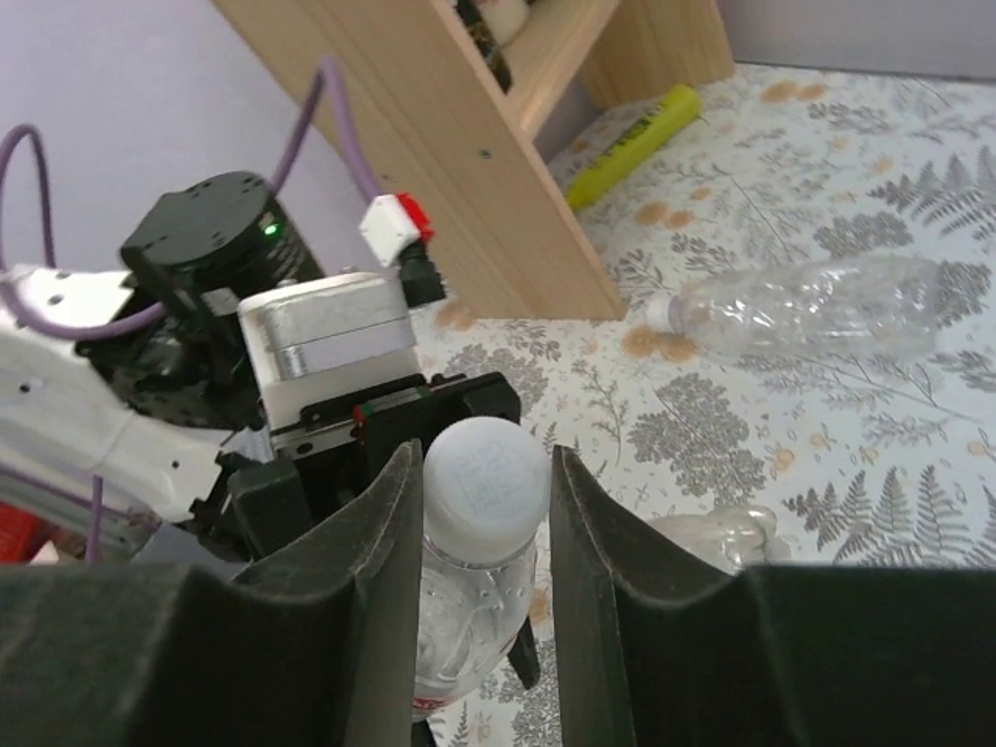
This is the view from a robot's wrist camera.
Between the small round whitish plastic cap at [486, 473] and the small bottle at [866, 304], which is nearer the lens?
the small round whitish plastic cap
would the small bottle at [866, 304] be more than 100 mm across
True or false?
false
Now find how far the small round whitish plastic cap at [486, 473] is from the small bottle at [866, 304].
roughly 393 mm
